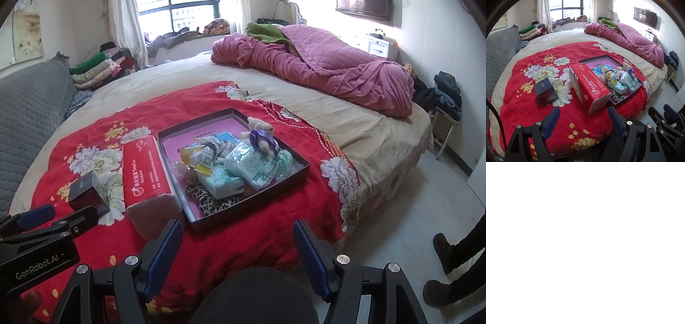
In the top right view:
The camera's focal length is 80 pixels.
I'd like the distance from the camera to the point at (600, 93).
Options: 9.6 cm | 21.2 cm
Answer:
21.2 cm
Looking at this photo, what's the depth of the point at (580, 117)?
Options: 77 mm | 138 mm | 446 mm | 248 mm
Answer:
248 mm
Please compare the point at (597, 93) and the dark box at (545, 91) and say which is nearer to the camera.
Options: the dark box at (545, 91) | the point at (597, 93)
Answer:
the point at (597, 93)
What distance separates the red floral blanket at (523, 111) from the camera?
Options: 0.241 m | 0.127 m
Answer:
0.241 m
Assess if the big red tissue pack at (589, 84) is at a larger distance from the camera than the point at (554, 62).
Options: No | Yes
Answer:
No
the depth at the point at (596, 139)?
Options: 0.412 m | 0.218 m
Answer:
0.218 m
